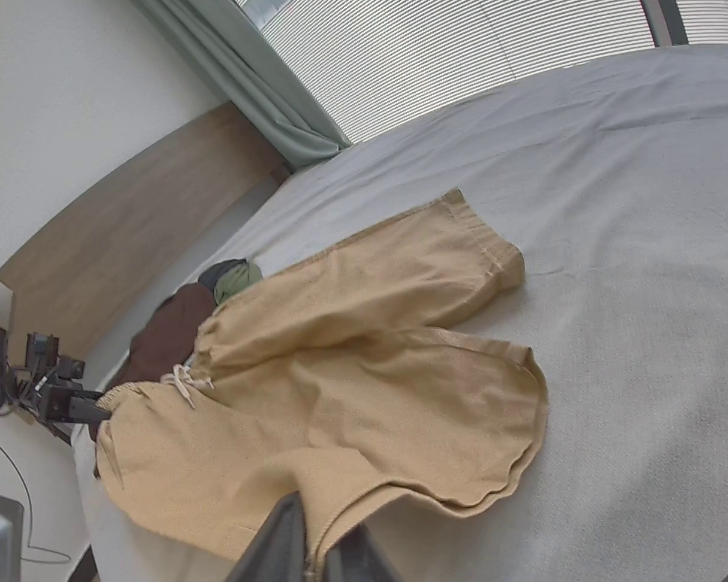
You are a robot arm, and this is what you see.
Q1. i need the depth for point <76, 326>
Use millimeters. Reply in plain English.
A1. The range from the camera to point <76, 326> is 700 mm.

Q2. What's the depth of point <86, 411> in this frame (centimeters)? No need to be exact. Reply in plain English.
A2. Looking through the camera, point <86, 411> is about 28 cm away.

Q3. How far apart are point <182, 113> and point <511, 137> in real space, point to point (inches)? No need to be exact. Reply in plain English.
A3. The actual distance between point <182, 113> and point <511, 137> is close to 51 in.

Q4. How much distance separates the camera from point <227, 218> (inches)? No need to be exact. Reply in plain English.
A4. Along the camera's viewing axis, point <227, 218> is 47 in out.

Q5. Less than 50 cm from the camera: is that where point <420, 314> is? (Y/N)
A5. Y

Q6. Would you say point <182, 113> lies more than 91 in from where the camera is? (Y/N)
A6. N

